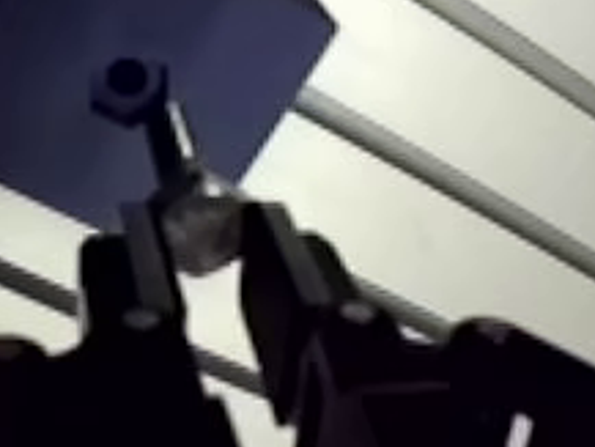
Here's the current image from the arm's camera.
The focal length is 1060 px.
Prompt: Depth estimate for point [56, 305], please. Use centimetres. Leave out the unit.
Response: 35.4

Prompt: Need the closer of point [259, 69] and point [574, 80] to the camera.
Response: point [259, 69]

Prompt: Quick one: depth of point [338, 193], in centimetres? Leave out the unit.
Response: 35.1

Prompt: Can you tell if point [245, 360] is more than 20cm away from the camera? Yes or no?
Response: yes

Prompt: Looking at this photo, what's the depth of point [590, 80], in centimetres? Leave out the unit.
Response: 35.1

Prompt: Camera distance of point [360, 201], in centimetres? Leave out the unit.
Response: 35.4

